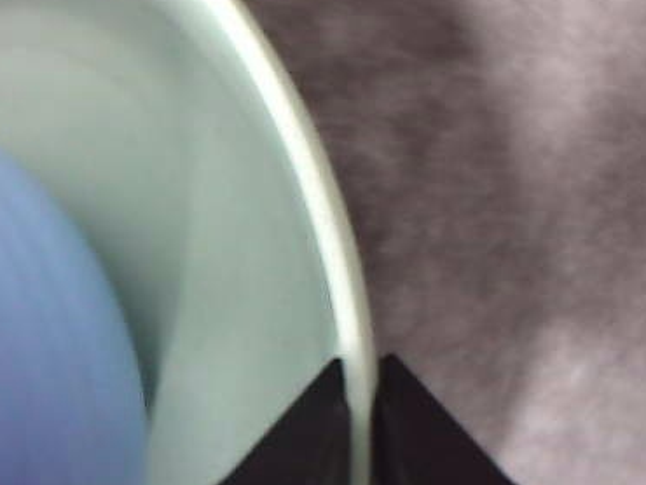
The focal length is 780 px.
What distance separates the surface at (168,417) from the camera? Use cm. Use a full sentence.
The camera sees the surface at (168,417) at a depth of 14.5 cm.
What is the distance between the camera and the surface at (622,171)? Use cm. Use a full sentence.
Looking through the camera, the surface at (622,171) is about 12.4 cm away.
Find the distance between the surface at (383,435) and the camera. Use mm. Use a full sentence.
Measured from the camera, the surface at (383,435) is 104 mm away.
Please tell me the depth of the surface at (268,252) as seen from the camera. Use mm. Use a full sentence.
Measured from the camera, the surface at (268,252) is 134 mm away.
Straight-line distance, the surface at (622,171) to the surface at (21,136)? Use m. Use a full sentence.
The vector from the surface at (622,171) to the surface at (21,136) has a length of 0.112 m.
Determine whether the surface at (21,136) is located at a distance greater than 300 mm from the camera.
no
